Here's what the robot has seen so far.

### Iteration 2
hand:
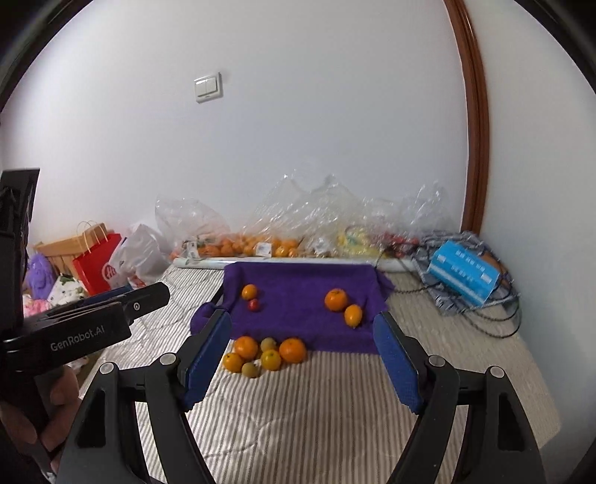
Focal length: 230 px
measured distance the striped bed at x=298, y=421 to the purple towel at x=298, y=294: 0.274 meters

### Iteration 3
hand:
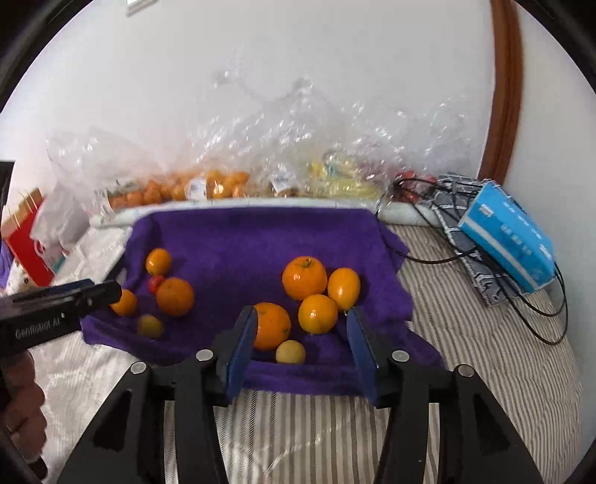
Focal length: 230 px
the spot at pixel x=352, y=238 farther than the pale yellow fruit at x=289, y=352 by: 0.111 meters
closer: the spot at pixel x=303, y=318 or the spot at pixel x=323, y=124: The spot at pixel x=303, y=318
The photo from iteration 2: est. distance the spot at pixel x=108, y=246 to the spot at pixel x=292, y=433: 0.884 meters
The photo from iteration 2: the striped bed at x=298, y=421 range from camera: 0.251 meters
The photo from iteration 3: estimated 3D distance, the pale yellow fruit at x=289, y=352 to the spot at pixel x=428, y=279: 0.185 meters
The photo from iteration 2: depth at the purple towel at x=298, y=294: 0.486 meters
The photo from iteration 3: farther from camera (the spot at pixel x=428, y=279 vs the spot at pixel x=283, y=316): The spot at pixel x=428, y=279
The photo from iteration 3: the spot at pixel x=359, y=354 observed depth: 0.089 meters
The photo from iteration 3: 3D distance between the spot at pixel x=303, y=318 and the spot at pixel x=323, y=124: 0.299 meters
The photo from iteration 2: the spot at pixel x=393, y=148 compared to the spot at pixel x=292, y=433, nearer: The spot at pixel x=292, y=433
